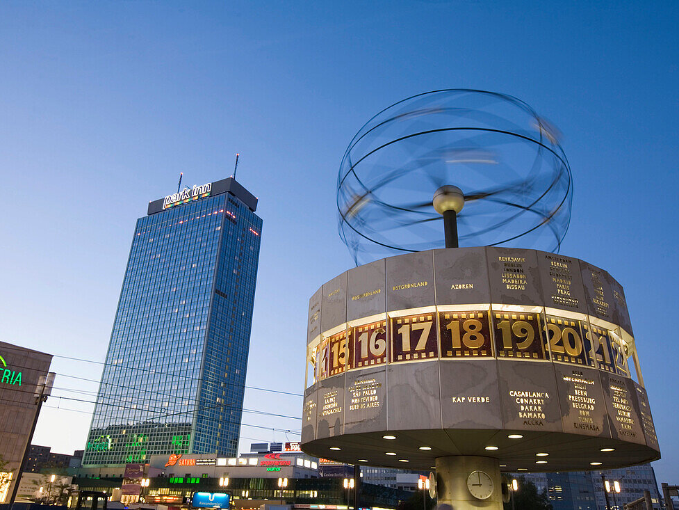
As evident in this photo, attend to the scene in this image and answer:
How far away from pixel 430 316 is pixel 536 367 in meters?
3.72

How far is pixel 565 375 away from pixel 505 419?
2.63m

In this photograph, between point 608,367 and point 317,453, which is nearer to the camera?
point 608,367

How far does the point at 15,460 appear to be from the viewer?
2041 inches

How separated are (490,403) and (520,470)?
45.4ft

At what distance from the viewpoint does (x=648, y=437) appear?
16904 millimetres

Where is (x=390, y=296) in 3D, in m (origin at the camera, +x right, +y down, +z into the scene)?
(1.90, 1.52, 17.91)

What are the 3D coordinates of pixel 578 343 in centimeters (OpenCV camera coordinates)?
(811, 300, 1658)

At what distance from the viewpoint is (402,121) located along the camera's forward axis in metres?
20.0

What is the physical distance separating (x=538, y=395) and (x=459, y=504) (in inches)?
234

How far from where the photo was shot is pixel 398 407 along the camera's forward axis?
15.9 m

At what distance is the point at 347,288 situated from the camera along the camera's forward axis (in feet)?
63.9

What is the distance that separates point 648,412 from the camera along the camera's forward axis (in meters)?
17.9

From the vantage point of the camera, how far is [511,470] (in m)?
26.3

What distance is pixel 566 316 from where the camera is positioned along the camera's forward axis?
17.0 metres

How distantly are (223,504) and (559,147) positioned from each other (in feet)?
196

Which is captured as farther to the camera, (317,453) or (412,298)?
(317,453)

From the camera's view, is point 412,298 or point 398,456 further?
point 398,456

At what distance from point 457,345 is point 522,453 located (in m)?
6.56

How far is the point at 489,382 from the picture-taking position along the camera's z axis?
1538 centimetres

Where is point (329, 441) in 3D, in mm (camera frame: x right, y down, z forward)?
(-402, 7045, 18183)
